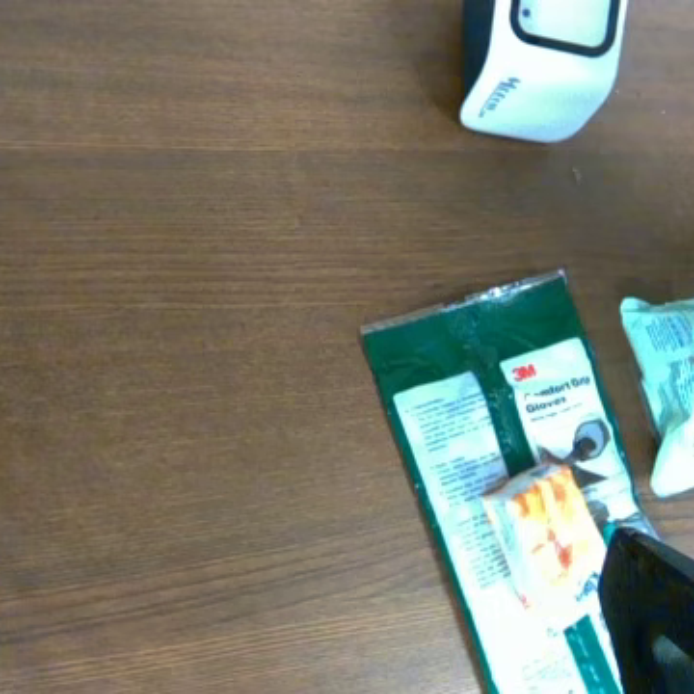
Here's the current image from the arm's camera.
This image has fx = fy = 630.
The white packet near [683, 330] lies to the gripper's right.
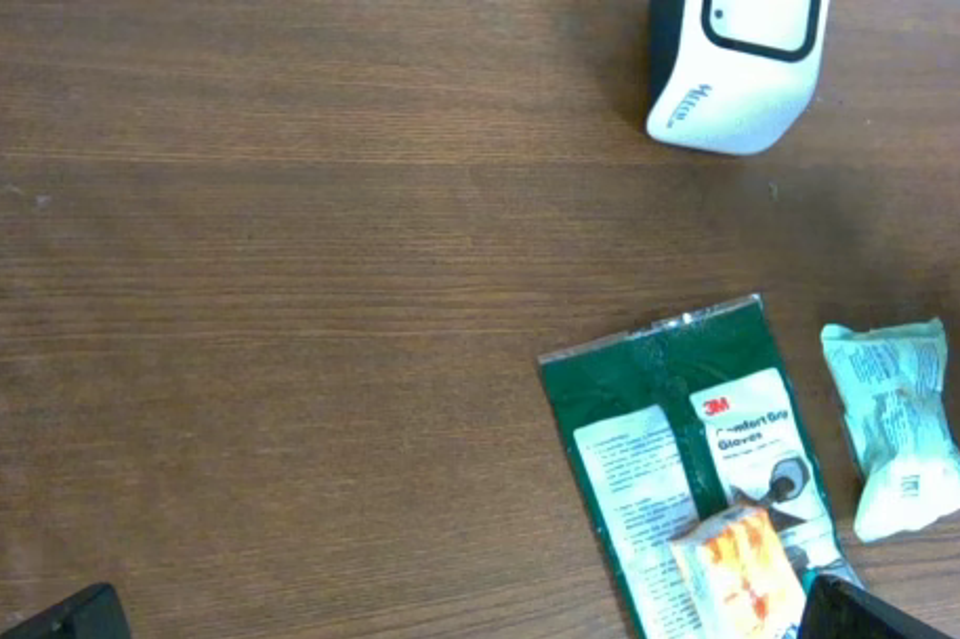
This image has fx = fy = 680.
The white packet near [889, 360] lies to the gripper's right.
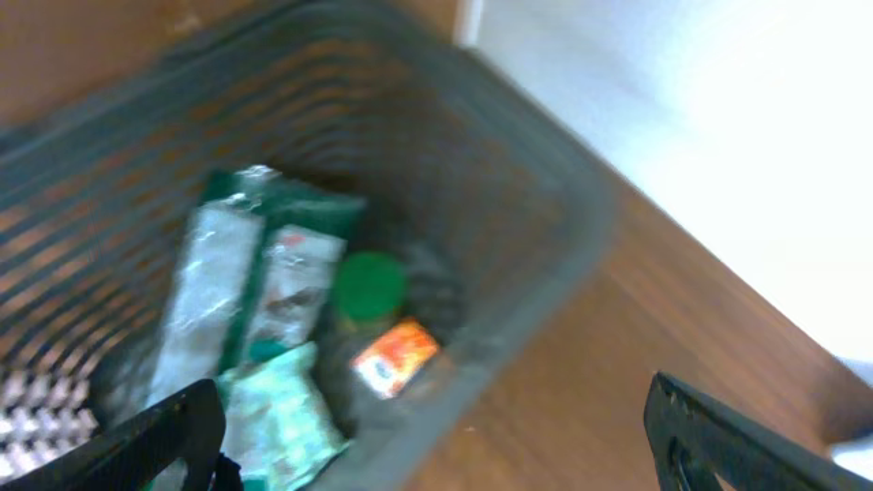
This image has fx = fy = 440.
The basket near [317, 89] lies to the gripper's left.
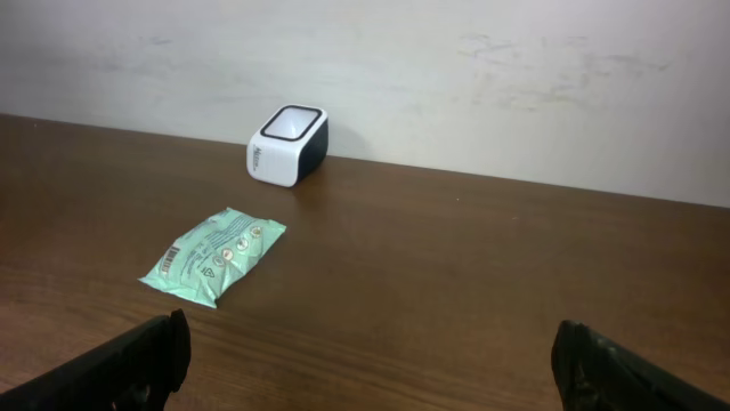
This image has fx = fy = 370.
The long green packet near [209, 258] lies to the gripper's left.
